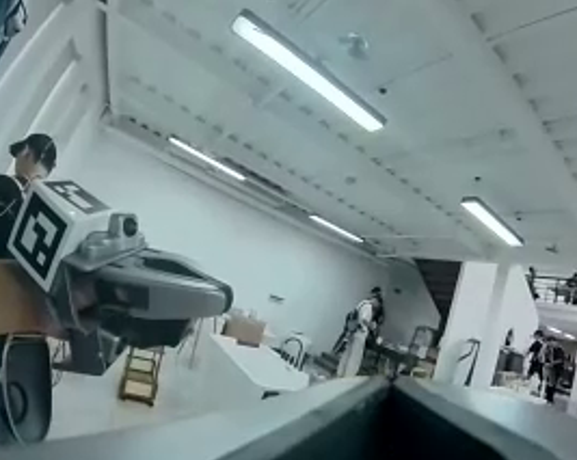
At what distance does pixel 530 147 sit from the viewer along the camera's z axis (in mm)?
1763

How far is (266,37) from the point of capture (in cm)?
180.1

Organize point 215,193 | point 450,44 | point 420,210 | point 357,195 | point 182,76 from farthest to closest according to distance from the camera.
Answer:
point 215,193 → point 357,195 → point 420,210 → point 182,76 → point 450,44

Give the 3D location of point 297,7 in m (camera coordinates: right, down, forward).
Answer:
(-0.022, -1.386, 1.854)

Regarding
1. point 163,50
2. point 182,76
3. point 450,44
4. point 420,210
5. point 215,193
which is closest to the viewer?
point 450,44

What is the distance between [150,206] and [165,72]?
2579mm

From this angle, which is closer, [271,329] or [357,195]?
[357,195]

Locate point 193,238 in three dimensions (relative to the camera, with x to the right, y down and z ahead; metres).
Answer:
(-1.601, 0.145, 5.703)

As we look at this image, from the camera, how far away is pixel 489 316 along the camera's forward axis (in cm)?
402.0

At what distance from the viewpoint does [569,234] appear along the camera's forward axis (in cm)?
295.1

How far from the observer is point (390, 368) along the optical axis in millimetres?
5037

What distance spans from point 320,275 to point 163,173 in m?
3.301

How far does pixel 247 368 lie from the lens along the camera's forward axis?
2.739m

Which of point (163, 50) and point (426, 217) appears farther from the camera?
point (426, 217)

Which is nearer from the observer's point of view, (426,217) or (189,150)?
(426,217)

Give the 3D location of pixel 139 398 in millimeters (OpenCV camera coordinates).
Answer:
(-1328, 1394, 2685)

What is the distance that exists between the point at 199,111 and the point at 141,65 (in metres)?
0.878

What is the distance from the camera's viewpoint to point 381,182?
367.8cm

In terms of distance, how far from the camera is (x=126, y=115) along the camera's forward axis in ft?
16.974

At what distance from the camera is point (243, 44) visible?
2.467 meters

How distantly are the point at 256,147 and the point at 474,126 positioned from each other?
3.005m

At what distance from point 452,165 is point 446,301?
3658 millimetres

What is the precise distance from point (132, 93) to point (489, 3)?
4.243m
